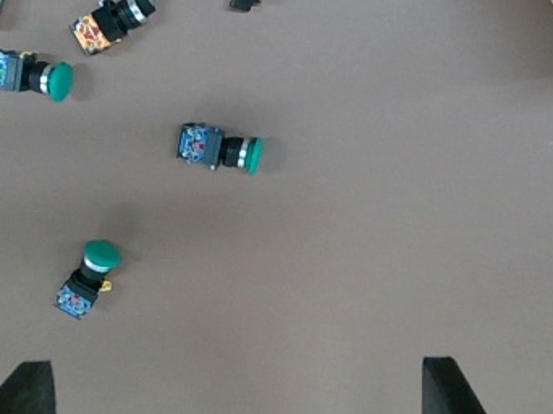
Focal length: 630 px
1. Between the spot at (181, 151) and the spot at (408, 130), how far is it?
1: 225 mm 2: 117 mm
1
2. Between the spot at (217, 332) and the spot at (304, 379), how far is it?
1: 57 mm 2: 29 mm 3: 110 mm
3
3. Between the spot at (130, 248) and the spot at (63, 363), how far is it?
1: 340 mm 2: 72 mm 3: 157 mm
3
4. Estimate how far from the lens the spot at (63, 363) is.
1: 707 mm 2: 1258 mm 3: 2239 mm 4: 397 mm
1
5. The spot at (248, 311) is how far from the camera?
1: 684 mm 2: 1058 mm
1
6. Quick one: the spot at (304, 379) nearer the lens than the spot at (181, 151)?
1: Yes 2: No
2
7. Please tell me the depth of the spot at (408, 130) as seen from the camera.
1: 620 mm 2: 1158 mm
1
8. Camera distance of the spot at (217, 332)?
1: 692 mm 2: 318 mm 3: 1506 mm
1
